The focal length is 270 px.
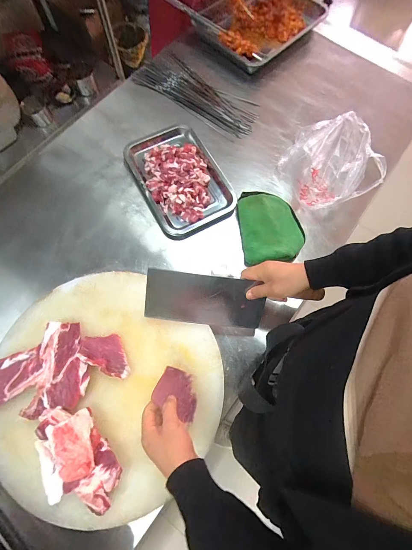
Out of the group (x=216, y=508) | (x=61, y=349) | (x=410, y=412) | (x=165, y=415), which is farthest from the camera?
(x=61, y=349)

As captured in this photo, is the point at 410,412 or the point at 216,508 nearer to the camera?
the point at 410,412

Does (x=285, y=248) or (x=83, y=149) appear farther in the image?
(x=83, y=149)

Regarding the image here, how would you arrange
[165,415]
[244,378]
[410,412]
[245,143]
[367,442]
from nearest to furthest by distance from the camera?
1. [410,412]
2. [367,442]
3. [165,415]
4. [244,378]
5. [245,143]

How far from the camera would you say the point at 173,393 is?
475 millimetres

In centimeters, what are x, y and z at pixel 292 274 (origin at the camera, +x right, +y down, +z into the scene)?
(15.2, 0.0, 46.5)

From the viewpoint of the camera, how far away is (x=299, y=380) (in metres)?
0.346

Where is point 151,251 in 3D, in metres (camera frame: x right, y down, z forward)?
(-0.133, -0.057, 0.653)

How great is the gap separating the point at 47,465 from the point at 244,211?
63.2 centimetres

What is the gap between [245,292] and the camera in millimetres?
515

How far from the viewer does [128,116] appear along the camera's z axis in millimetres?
781

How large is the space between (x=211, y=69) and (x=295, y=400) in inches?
38.54

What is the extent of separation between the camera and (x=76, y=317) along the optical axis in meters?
0.561

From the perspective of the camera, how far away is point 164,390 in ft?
1.547

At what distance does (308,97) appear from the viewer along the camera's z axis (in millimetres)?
823

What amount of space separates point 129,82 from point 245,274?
2.521 feet

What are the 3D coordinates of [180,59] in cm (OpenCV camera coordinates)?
(-8.3, -70.8, 87.2)

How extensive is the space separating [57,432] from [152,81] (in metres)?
0.971

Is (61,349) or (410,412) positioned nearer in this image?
(410,412)

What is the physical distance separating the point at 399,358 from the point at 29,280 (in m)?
0.696

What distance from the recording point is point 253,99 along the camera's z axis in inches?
31.49

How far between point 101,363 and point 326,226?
1.994 ft

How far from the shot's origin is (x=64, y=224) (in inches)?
25.76
